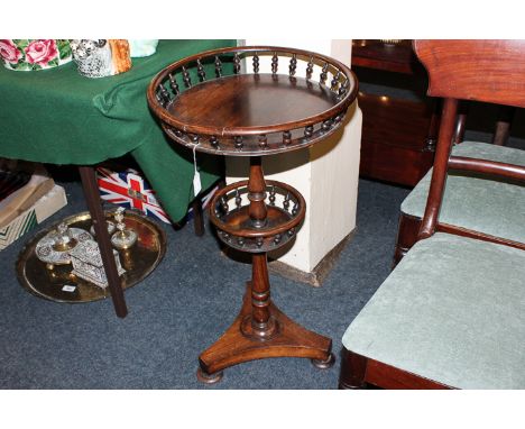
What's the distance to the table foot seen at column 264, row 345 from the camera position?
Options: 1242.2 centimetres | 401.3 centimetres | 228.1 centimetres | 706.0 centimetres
228.1 centimetres
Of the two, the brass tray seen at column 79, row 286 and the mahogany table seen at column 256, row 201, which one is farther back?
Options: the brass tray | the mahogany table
the brass tray
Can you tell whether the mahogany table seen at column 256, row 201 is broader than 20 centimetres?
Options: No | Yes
Yes
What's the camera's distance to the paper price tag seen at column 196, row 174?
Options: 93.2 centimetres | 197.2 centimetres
197.2 centimetres
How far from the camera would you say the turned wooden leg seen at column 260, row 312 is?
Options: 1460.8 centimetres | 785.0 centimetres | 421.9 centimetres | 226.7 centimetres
226.7 centimetres
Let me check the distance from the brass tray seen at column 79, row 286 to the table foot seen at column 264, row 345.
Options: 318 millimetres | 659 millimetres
659 millimetres
